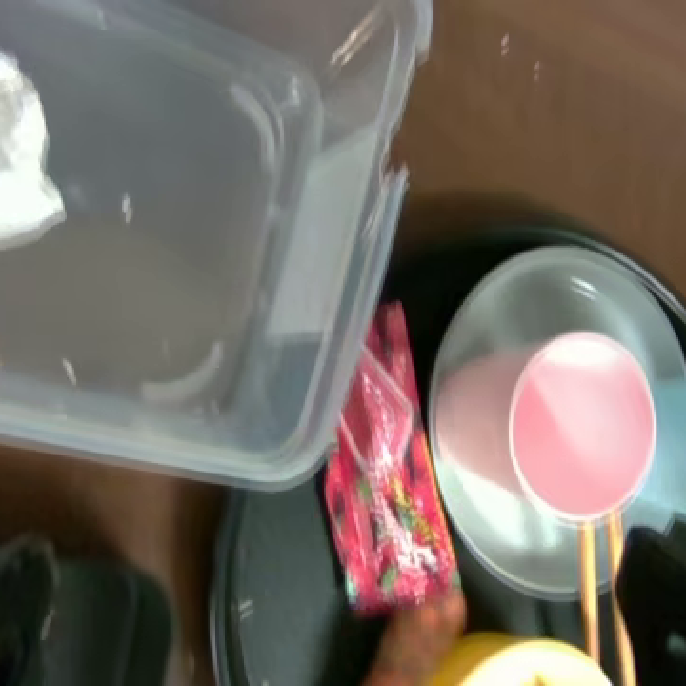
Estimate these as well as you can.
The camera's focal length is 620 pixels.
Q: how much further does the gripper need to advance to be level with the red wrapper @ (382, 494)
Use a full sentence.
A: Moving straight along its axis, the tool tip reaches the level of the red wrapper @ (382, 494) after 16.0 cm.
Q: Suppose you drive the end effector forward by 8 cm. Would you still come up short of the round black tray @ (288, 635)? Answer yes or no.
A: yes
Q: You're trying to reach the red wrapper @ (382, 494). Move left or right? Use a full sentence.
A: Compared with the jaws, the red wrapper @ (382, 494) is off to the right.
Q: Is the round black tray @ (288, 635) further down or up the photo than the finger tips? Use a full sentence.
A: In the photo, the round black tray @ (288, 635) appears further down.
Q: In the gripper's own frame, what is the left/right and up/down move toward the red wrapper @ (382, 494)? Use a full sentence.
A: Aligning the claw with the red wrapper @ (382, 494) in the gripper's frame takes 1.9 cm right and 12.0 cm down.
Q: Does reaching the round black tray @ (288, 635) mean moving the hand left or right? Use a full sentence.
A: Relative to the end effector, the round black tray @ (288, 635) falls on the left.
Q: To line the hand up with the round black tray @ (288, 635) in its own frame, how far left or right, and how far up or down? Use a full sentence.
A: The alignment correction needed for the round black tray @ (288, 635) in the end effector's frame is 2.5 cm left and 17.7 cm down.
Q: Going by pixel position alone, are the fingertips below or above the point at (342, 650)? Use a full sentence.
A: The fingertips appear above the point at (342, 650) in the picture.
